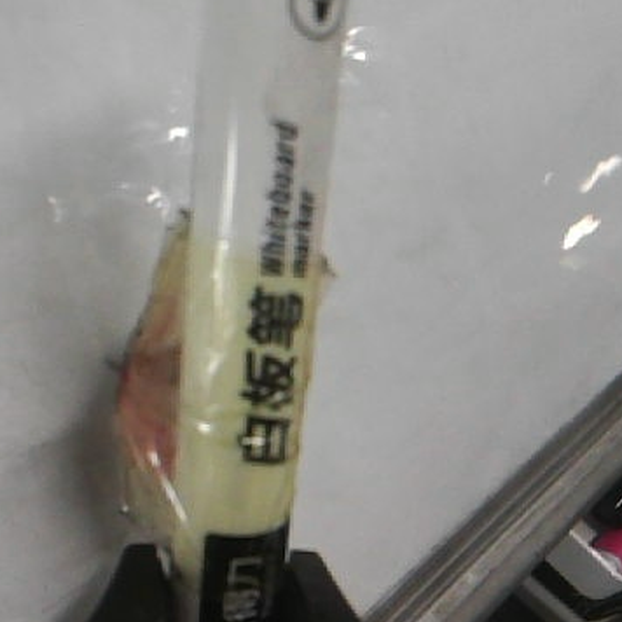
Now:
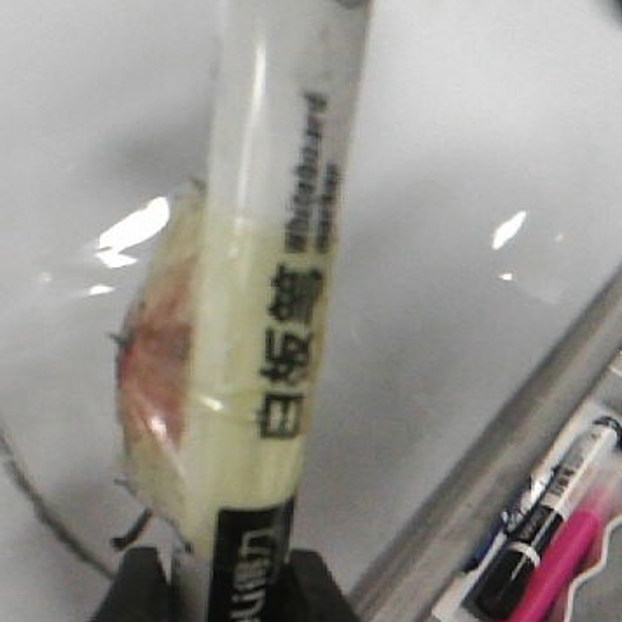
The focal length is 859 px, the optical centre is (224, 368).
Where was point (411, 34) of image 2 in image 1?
out of view
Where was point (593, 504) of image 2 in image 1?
out of view
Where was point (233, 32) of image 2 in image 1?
moved
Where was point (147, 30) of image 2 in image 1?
out of view
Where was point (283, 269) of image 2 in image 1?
moved
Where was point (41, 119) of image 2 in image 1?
out of view
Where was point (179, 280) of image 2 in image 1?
moved
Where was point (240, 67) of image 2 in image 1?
moved
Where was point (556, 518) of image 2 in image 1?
out of view
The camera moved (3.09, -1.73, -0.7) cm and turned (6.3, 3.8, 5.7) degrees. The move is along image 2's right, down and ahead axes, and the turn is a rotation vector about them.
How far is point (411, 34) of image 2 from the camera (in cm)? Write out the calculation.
Same point in image 1: out of view, so can't triangulate
Depth by eye ≈ 24.4 cm
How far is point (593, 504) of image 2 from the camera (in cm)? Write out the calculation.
Same point in image 1: out of view, so can't triangulate
Depth by eye ≈ 44.4 cm
